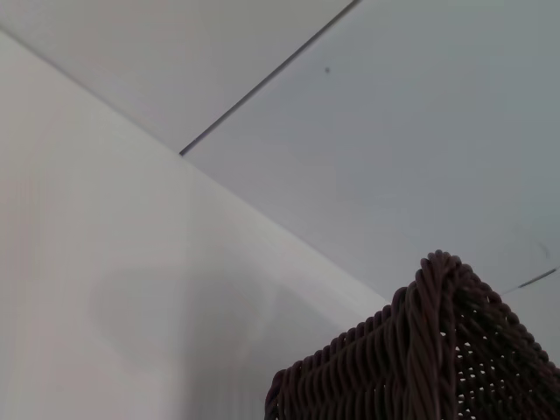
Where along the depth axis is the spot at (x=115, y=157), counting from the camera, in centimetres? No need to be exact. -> Depth: 37 centimetres.
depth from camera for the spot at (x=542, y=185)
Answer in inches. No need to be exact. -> The spot at (x=542, y=185) sits about 18 inches away.
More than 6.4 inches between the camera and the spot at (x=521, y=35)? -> yes
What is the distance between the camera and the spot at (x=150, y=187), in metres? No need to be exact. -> It's roughly 0.38 metres from the lens.
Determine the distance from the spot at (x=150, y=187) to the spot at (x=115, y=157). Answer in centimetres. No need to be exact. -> Estimated: 3 centimetres.
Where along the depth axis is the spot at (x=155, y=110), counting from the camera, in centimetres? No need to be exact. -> I'd estimate 40 centimetres.
